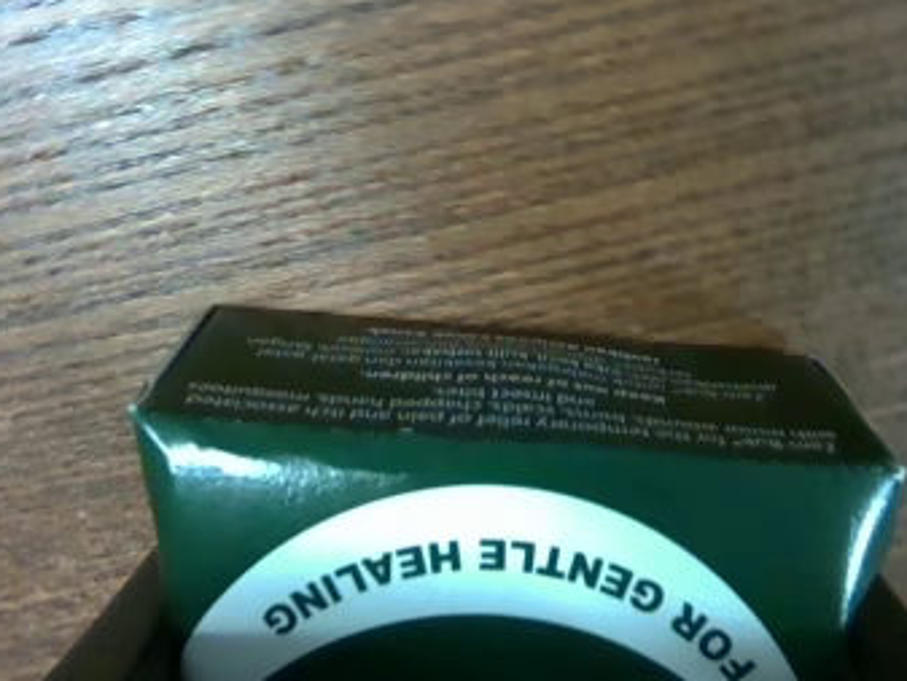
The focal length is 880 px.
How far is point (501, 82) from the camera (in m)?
0.087
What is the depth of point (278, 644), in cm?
7.1
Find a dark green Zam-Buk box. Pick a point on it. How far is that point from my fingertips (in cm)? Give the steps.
Where the fingertips would meet: at (497, 572), depth: about 9.5 cm
Dark green Zam-Buk box: at (523, 534), depth: about 6.7 cm
Forward = object depth - fingertip depth = 6.7 - 9.5 = -2.8 cm
Right of the fingertips: about 0.2 cm
Down from the fingertips: about -1.3 cm
Straight-line distance = sqrt(forward^2 + right^2 + down^2) = sqrt((-2.8)^2 + 0.2^2 + (-1.3)^2) = 3.1 cm
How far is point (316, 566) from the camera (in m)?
0.067
